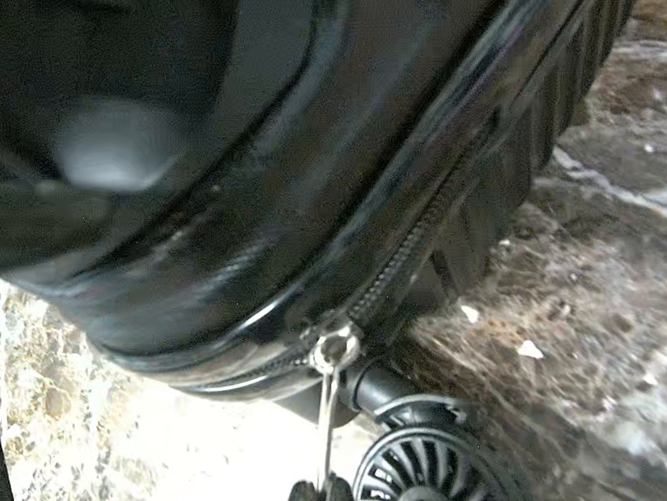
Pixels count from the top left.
How far away from the viewer does the spot at pixel column 107, row 420 sit, in cm?
24.9

Report the depth value at the spot at pixel column 644, row 100. Measure in cm.
20.2

i need the depth for the spot at pixel column 42, row 382
Measure in cm.
29.8

how far away is the spot at pixel column 134, row 497 from the camera in this shot
Measure in cm.
21.3

Let me know the depth of the spot at pixel column 638, row 84. Measure in cm.
20.8

Tell me which of the spot at pixel column 259, row 454 and the spot at pixel column 588, row 442 is more distant from the lens.
spot at pixel column 259, row 454

